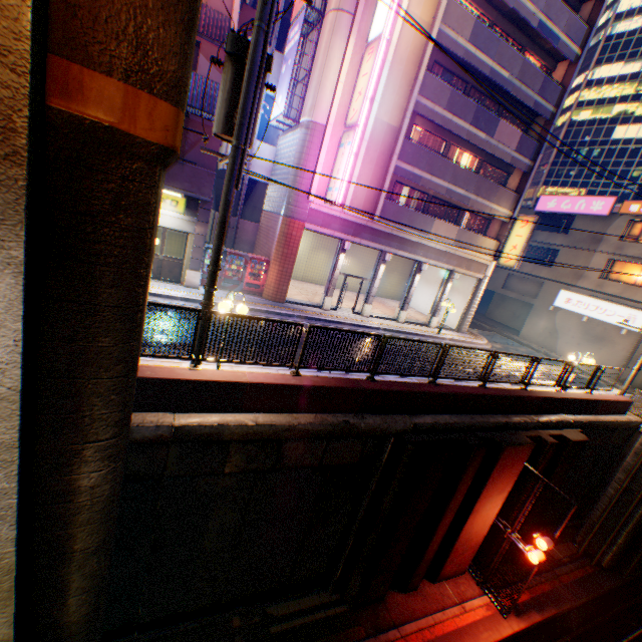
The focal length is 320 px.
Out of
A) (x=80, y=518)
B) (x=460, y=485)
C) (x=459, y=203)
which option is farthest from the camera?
(x=459, y=203)

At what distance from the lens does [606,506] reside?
46.1 feet

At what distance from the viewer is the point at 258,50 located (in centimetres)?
533

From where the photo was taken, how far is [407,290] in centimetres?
2119

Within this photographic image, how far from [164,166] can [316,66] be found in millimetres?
15737

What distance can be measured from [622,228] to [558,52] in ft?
45.2

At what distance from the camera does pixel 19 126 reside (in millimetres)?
2154

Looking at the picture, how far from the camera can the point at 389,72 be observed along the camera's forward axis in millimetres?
15641

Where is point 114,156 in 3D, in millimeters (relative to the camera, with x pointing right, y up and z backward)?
(-1737, 1382, -2705)

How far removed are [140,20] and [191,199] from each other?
43.8 feet

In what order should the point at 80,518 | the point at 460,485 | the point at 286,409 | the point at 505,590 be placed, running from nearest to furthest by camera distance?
the point at 80,518, the point at 286,409, the point at 460,485, the point at 505,590

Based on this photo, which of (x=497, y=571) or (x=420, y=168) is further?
(x=420, y=168)

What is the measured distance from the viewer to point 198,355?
666 centimetres

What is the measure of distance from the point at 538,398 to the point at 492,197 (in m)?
14.3

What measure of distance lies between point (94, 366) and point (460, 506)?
38.9ft

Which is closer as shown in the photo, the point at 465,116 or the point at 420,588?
the point at 420,588

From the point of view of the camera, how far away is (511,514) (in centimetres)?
1134

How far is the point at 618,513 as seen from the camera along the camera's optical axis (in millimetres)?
13953

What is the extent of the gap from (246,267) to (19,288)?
48.7 ft

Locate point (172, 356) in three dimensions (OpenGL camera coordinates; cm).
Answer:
(-310, -74, -668)

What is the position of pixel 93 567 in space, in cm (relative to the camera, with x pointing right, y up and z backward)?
(-293, -317, -414)

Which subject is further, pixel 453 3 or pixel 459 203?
pixel 459 203

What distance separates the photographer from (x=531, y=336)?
1155 inches
